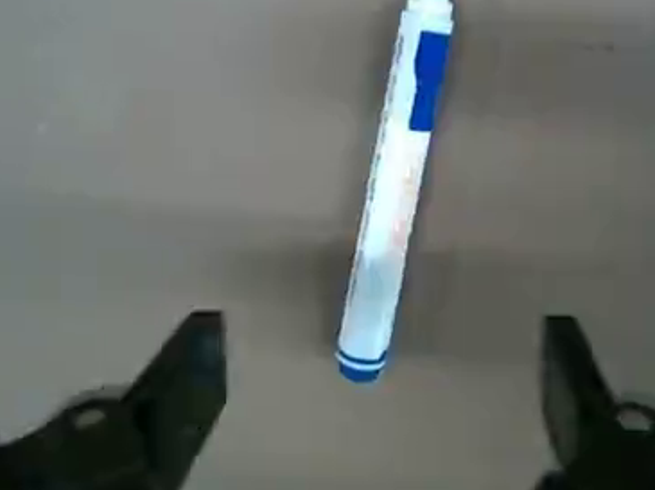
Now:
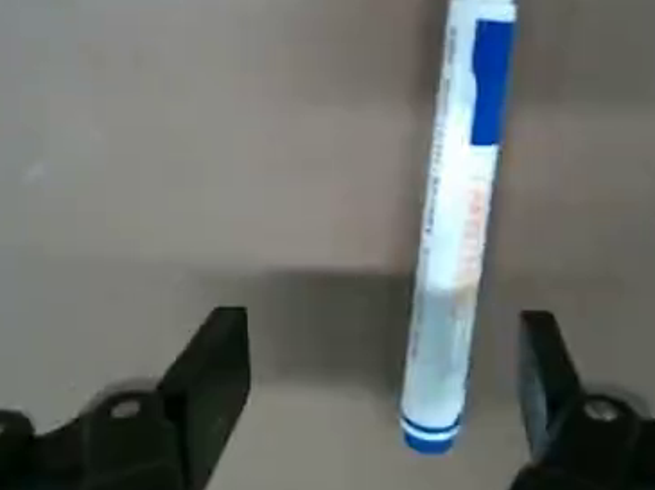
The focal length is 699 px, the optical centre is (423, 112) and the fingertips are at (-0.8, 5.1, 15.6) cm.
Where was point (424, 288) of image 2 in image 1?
[364, 246]
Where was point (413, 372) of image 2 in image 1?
[350, 317]
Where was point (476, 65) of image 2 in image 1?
[417, 67]
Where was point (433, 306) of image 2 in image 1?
[370, 264]
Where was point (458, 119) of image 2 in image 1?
[400, 108]
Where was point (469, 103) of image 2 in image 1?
[410, 96]
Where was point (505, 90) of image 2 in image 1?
[439, 88]
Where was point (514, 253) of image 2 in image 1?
[442, 226]
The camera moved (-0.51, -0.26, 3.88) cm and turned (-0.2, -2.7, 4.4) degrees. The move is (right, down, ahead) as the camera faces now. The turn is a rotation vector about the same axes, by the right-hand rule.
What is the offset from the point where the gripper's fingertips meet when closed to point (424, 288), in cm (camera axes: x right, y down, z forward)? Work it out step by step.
In image 1: (364, 246)
Lens distortion: small
Without the rotation = (364, 246) rotated by (0.2, 2.7, -4.4) degrees = (407, 246)
Shift in y = 246 − 288 = -42 px
Pixels from centre = 246 − 112 = 134 px
Depth = (focal length × move down − pixels from centre × move ahead) ÷ shift = (699 × (-0.26) − 134 × 3.88) ÷ (-42) = (-181.74 − 519.92) ÷ (-42) = -701.66 ÷ (-42) = 16.7 cm
Right of the camera = (x − centre x) × depth ÷ focal length = (424 − 423) × 16.7 ÷ 699 = 0.0 cm
Down from the camera = (y − centre y) × depth ÷ focal length = (288 − 112) × 16.7 ÷ 699 = 4.2 cm
From the fingertips = (right, down, depth) − fingertips = (0.0, 4.2, 16.7) − (-0.8, 5.1, 15.6) = (0.8, -0.9, 1.1) cm
Would closing now pinch that exact spot? maybe
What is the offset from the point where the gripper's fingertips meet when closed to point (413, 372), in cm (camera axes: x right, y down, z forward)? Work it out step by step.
In image 1: (350, 317)
Lens distortion: small
Without the rotation = (350, 317) rotated by (0.2, 2.7, -4.4) degrees = (399, 317)
Shift in y = 317 − 372 = -55 px
Pixels from centre = 317 − 112 = 205 px
Depth = (focal length × move down − pixels from centre × move ahead) ÷ shift = (699 × (-0.26) − 205 × 3.88) ÷ (-55) = (-181.74 − 795.4) ÷ (-55) = -977.14 ÷ (-55) = 17.8 cm
Right of the camera = (x − centre x) × depth ÷ focal length = (413 − 423) × 17.8 ÷ 699 = -0.3 cm
Down from the camera = (y − centre y) × depth ÷ focal length = (372 − 112) × 17.8 ÷ 699 = 6.6 cm
From the fingertips = (right, down, depth) − fingertips = (-0.3, 6.6, 17.8) − (-0.8, 5.1, 15.6) = (0.5, 1.5, 2.2) cm
Would closing now pinch that exact spot? no
